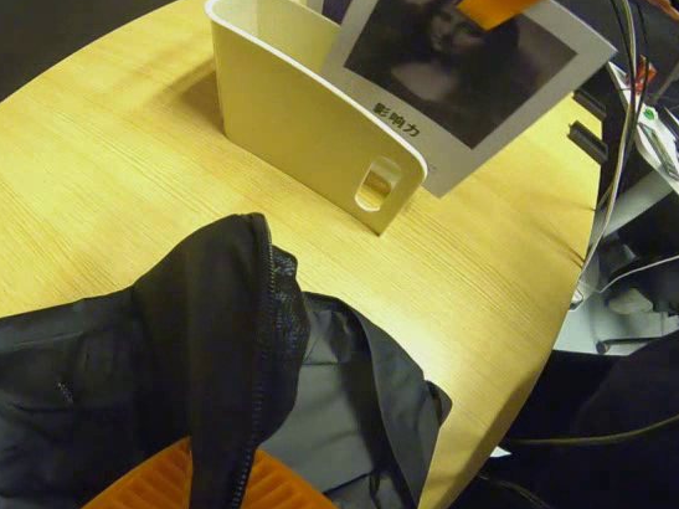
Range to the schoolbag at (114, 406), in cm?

25.2 cm

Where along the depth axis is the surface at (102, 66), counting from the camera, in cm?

44.3 cm

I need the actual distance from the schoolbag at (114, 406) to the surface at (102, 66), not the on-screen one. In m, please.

0.520 m

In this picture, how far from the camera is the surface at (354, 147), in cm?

32.5 cm

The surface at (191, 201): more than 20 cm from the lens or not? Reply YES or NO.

YES

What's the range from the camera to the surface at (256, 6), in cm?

31.5 cm

